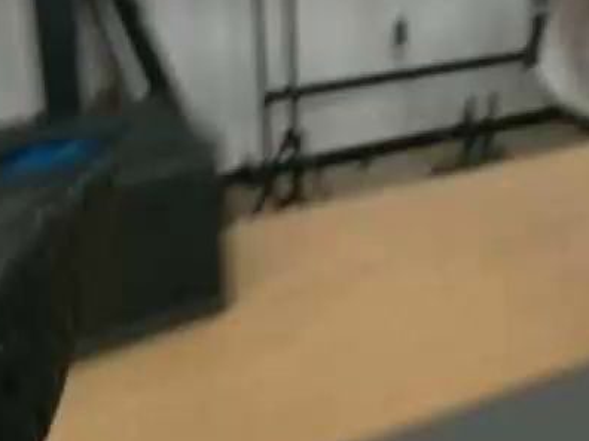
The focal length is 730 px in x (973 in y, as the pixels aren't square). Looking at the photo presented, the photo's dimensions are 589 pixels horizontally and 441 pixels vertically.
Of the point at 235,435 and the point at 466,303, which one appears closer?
the point at 235,435

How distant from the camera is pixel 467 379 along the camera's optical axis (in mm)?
451

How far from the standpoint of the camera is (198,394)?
453 millimetres

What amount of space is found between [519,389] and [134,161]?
267 millimetres

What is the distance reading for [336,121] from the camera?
10.230 feet

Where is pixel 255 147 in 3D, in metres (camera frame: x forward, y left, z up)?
(2.984, 0.152, 0.224)

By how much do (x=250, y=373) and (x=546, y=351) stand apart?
194 mm

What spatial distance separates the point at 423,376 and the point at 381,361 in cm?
2.9

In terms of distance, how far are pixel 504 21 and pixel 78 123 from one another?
300.4 cm

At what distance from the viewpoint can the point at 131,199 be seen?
0.468m

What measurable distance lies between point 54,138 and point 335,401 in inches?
9.51

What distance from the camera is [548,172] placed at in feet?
2.333

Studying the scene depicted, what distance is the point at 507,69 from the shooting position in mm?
3306

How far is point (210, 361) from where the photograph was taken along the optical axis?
1.579 feet

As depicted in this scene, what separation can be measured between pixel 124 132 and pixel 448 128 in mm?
2898

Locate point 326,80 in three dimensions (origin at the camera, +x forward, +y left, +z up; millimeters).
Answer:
(3064, -144, 444)

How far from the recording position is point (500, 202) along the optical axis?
25.82 inches

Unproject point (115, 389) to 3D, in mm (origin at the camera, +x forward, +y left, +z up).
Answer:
(463, 111, -80)

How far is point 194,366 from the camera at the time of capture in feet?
1.572
